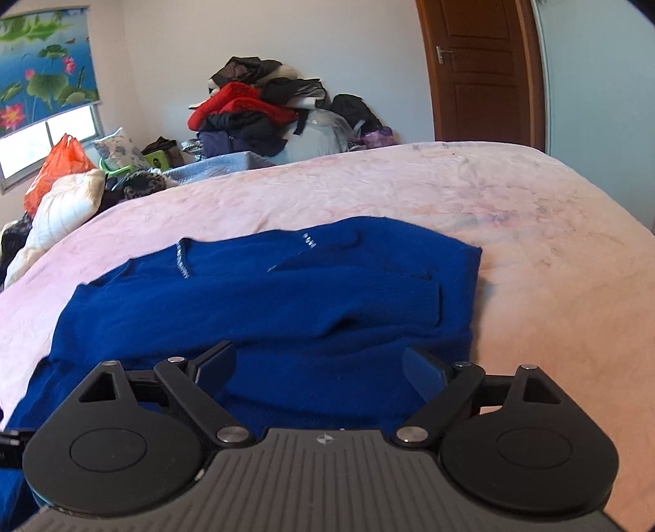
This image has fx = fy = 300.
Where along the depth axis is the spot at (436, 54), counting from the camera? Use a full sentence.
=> The spot at (436, 54) lies at roughly 169.9 centimetres from the camera.
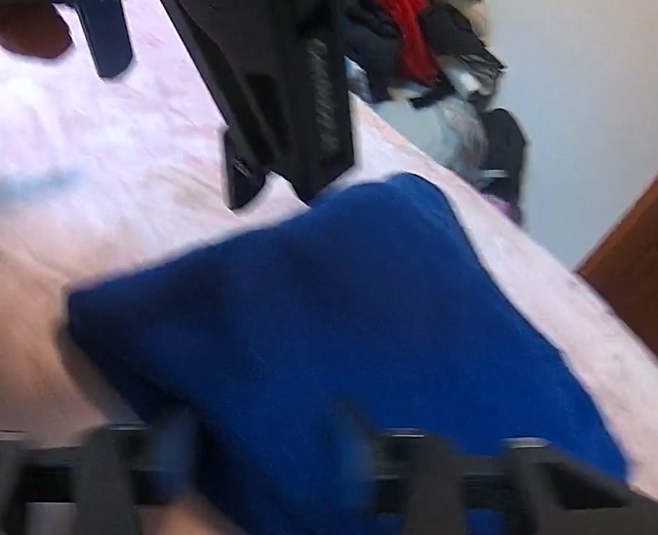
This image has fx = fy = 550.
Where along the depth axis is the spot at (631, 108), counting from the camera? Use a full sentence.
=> The spot at (631, 108) lies at roughly 211.0 centimetres from the camera.
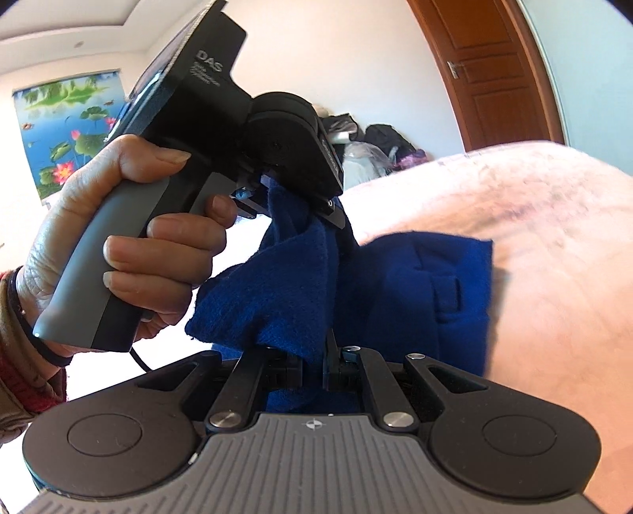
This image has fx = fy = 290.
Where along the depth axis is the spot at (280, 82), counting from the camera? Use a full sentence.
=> The spot at (280, 82) lies at roughly 224.5 centimetres from the camera.
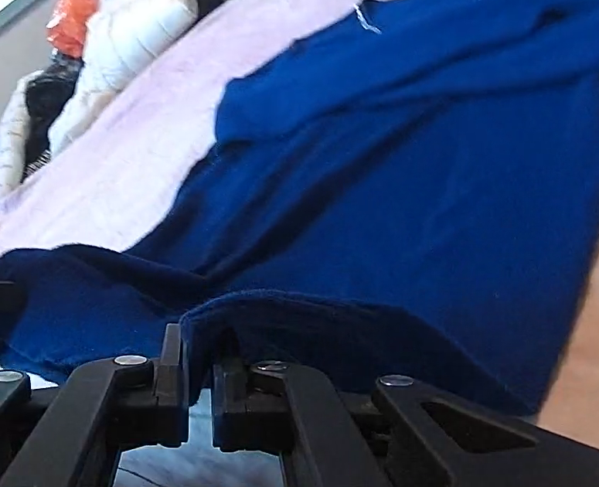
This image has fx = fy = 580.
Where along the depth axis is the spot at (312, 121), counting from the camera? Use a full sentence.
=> The spot at (312, 121) lies at roughly 46.8 centimetres from the camera.
